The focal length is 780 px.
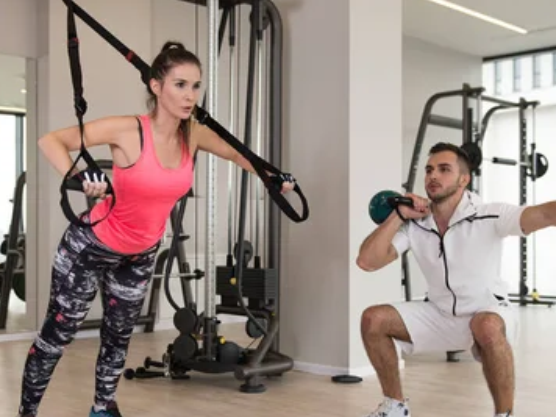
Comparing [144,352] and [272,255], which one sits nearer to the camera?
[272,255]

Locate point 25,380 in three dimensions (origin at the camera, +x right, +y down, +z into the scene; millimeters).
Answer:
(-826, 562, 2536)

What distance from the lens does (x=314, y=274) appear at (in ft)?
13.1

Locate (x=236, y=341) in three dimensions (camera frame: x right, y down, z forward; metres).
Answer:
(-0.27, 0.86, 5.02)

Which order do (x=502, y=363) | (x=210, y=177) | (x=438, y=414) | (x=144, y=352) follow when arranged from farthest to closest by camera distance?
(x=144, y=352) → (x=210, y=177) → (x=438, y=414) → (x=502, y=363)

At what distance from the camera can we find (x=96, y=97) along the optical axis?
5.45m

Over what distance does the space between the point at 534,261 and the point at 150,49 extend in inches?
184

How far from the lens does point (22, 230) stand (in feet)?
17.7

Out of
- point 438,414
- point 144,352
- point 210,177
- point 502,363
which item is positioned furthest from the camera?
point 144,352

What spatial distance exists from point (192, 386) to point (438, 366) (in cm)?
142

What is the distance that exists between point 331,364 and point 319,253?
0.56m

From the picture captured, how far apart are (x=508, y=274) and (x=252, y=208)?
20.3ft

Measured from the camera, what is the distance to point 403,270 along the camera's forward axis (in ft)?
16.4

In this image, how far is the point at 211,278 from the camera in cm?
365

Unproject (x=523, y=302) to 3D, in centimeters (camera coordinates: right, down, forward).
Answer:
(246, 94, 784)

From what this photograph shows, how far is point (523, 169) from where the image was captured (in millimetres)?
7699

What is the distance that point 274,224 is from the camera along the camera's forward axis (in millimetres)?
3950

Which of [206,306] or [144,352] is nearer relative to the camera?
[206,306]

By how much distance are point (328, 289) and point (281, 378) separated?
0.50 metres

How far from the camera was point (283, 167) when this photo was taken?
416 cm

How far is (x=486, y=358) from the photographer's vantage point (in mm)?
2522

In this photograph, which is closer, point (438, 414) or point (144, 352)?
point (438, 414)

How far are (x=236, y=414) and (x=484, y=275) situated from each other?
1.12m
